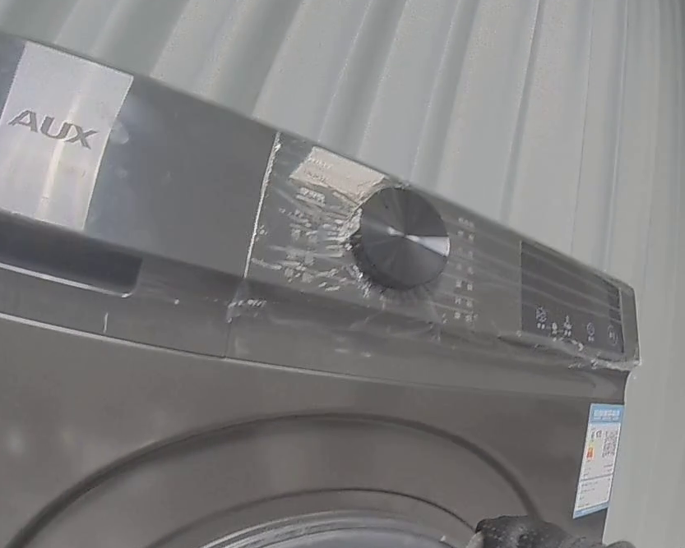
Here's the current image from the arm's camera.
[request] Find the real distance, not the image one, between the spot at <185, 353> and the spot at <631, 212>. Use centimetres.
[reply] approx 130.6 centimetres
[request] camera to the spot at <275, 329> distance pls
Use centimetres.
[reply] Approximately 23.0 centimetres.
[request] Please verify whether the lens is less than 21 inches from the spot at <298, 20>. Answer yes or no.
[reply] No.
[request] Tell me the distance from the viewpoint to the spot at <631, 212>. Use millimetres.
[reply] I'd estimate 1092 millimetres.
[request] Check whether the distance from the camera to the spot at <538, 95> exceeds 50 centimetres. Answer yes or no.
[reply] Yes.
